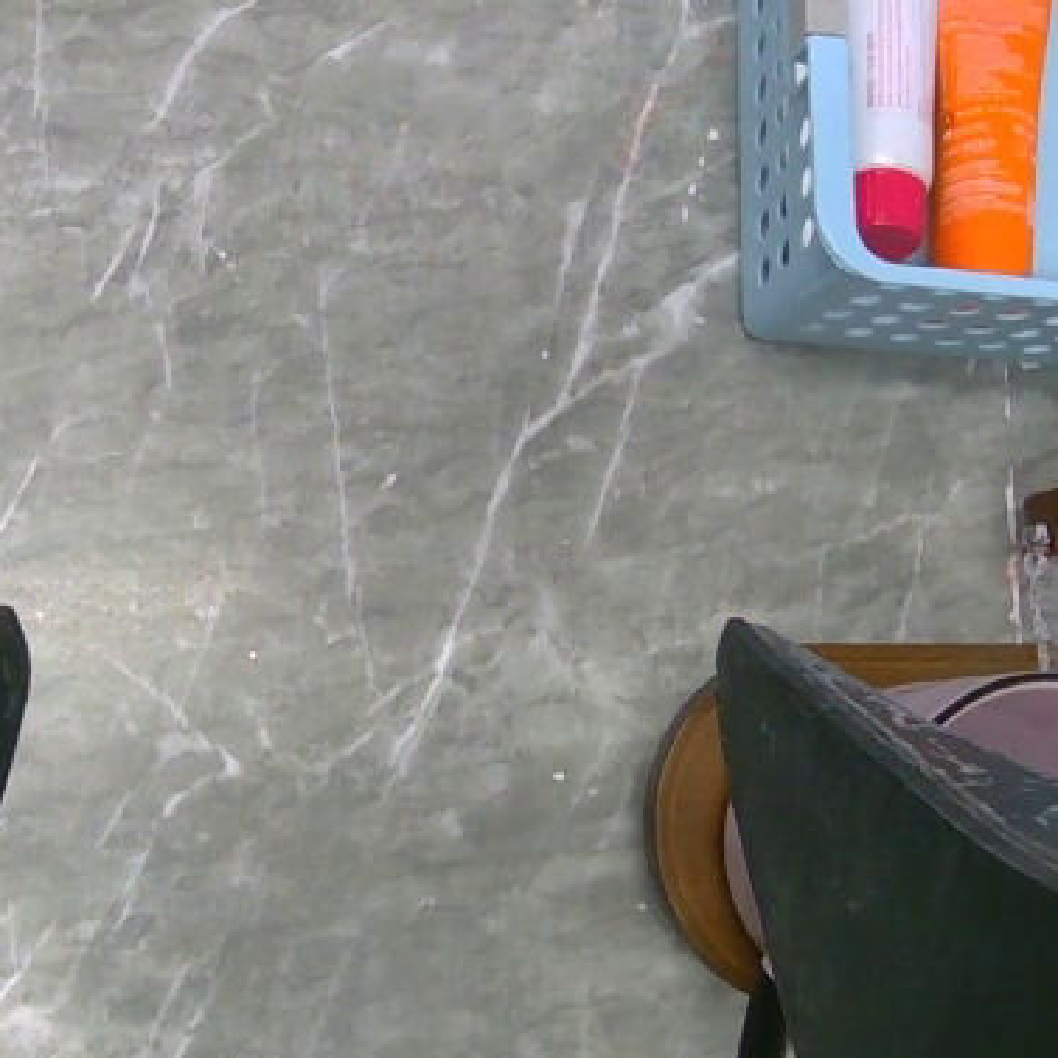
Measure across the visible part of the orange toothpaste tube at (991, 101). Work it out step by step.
Real size ≈ 3.1 cm
Edge pixels: (939, 97), (1040, 105)
Size in pixels = √((1040 − 939)² + (105 − 97)²) = 101 px
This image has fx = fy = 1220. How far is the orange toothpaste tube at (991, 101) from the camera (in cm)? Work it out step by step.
Distance from the camera = focal length × real size ÷ size in pixels = 1220 × 3.1 ÷ 101 = 37.4 cm
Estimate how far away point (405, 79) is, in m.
0.38
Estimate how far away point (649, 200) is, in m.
0.39
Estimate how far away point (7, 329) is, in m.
0.35
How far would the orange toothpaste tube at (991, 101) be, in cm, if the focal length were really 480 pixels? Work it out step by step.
Distance from the camera = focal length × real size ÷ size in pixels = 480 × 3.1 ÷ 101 = 14.7 cm
